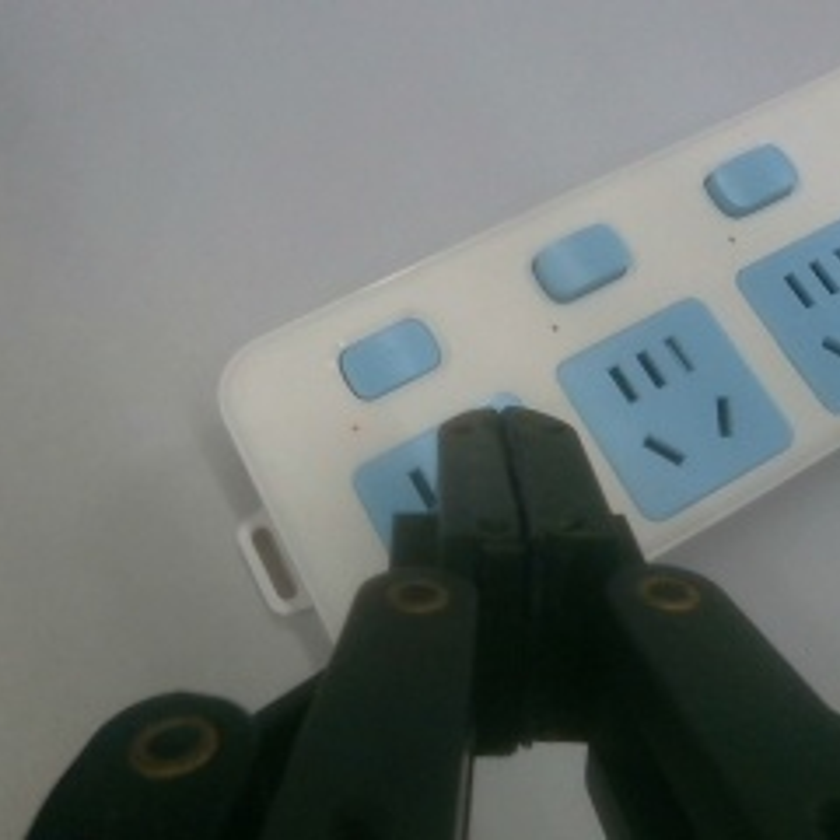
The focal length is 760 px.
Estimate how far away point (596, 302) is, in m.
0.149
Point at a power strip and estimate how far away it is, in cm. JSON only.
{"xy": [750, 292], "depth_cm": 15.1}
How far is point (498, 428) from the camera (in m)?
0.110
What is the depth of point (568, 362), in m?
0.144
